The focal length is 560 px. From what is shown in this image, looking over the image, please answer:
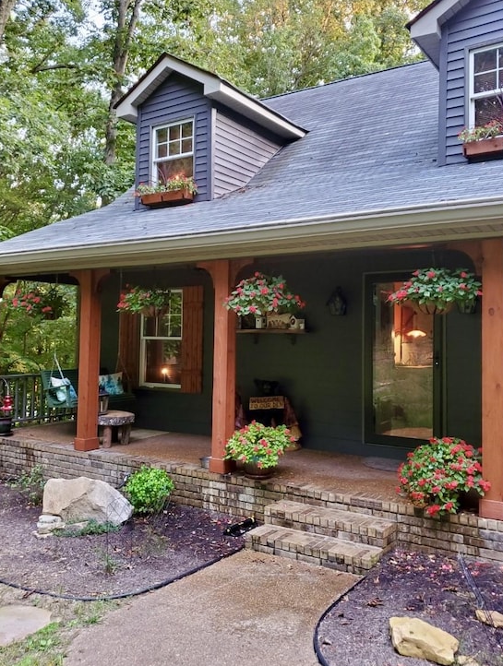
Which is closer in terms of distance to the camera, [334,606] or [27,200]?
[334,606]

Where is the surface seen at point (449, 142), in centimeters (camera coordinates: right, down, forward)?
(191, -183, 536)

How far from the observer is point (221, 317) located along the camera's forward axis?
523cm

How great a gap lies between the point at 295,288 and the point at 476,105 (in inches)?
105

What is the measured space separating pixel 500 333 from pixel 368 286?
7.60 ft

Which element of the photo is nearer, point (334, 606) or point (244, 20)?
point (334, 606)

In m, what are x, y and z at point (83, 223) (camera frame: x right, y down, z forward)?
(-2.24, -1.46, 7.46)

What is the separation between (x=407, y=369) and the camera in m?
5.91

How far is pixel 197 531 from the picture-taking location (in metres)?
4.74

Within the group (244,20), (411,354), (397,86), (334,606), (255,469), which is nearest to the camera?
(334,606)

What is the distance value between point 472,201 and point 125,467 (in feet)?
13.6

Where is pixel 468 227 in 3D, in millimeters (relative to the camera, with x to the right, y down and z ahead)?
(1495, -730, 3866)

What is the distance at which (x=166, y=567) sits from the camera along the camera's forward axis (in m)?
4.02

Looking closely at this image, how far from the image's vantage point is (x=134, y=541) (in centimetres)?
451

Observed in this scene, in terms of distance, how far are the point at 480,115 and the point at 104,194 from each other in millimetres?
8528

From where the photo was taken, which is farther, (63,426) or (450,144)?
(63,426)

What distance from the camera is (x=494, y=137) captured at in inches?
197

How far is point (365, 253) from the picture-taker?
528cm

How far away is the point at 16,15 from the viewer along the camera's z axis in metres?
12.4

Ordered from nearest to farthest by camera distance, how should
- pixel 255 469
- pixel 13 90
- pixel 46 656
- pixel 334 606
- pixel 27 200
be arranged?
pixel 46 656 → pixel 334 606 → pixel 255 469 → pixel 13 90 → pixel 27 200

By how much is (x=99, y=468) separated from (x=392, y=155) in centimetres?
456

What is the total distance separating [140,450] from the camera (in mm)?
6317

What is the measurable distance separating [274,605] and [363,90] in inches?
284
